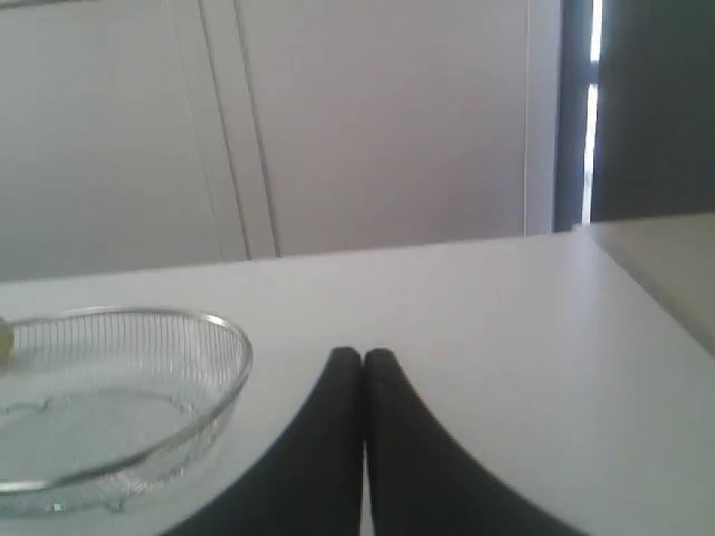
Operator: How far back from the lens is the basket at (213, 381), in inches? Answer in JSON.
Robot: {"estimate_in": 18.0}
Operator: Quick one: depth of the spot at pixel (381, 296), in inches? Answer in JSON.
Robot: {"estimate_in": 24.0}
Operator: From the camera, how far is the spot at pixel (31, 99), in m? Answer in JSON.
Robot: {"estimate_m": 0.883}
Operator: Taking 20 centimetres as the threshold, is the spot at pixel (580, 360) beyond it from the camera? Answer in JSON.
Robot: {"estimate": true}
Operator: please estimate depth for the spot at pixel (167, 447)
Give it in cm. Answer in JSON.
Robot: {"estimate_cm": 33.6}
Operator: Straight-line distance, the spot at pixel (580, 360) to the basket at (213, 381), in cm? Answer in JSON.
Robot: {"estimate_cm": 31.0}
